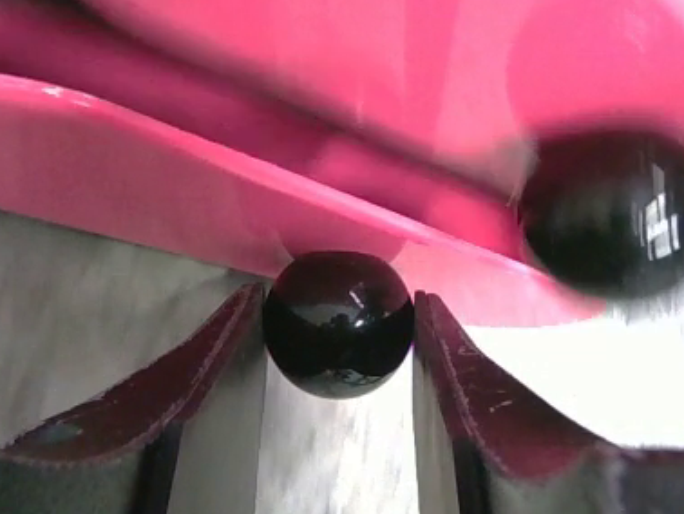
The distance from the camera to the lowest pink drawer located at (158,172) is 110 millimetres.
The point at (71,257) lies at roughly 143 millimetres from the camera.
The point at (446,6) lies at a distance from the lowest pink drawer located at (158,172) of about 54 millimetres.
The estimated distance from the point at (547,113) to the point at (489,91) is 11 millimetres.
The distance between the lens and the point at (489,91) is 95 millimetres.
